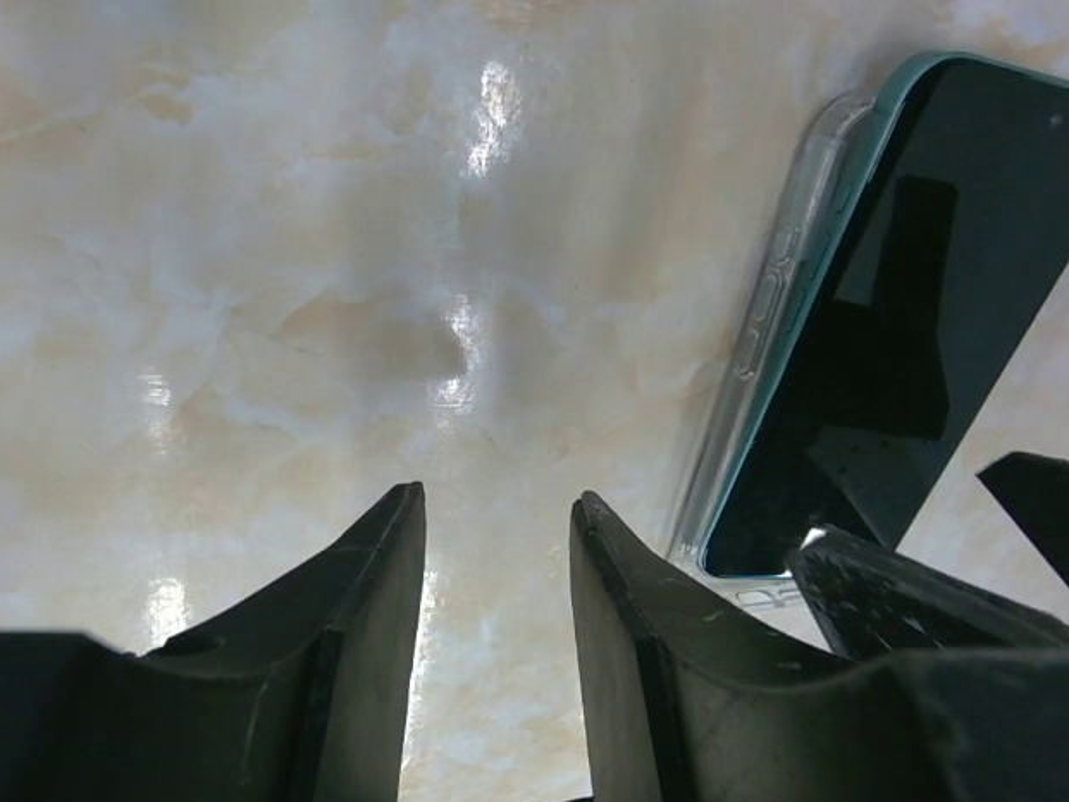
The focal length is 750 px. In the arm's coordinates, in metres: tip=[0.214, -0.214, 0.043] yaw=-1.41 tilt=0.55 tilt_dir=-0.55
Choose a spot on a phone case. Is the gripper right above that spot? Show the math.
Phone case: at (815, 164)
Going straight down, the gripper lands at: (438, 437)
Gap right in the image ≈ 0.096 m
Gap up in the image ≈ 0.058 m
Image right, in the arm's axes = (cos(yaw), sin(yaw)) = (cos(-1.41), sin(-1.41)) = (0.160, -0.987)
Image up, in the arm's axes = (-sin(yaw), cos(yaw)) = (0.987, 0.160)
Move = gap right · image right + gap up · image up = 0.096 · (0.160, -0.987) + 0.058 · (0.987, 0.160) = (0.073, -0.085) m
New position = tip + move = (0.214, -0.214) + (0.073, -0.085) = (0.287, -0.299) m
Length of the move = √(0.073² + (-0.085)²) = 0.112 m
Lined up (within 0.02 m)? 0.112 ≥ 0.02, so no
